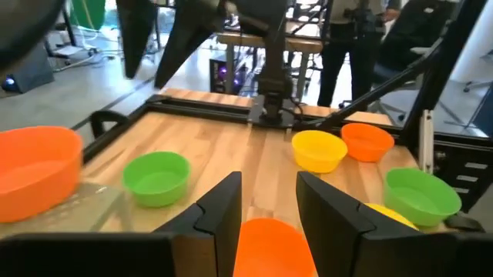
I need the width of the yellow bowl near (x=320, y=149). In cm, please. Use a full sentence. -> The physical width of the yellow bowl near (x=320, y=149) comes out to 12.1cm.
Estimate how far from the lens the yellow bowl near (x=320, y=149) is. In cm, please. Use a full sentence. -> The camera is separated from the yellow bowl near (x=320, y=149) by 60.7cm.
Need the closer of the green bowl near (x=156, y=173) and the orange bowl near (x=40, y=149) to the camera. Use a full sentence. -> Of the green bowl near (x=156, y=173) and the orange bowl near (x=40, y=149), nearest the camera position is the orange bowl.
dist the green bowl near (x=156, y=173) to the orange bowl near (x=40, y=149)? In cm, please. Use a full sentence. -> The straight-line distance between the green bowl near (x=156, y=173) and the orange bowl near (x=40, y=149) is 23.9cm.
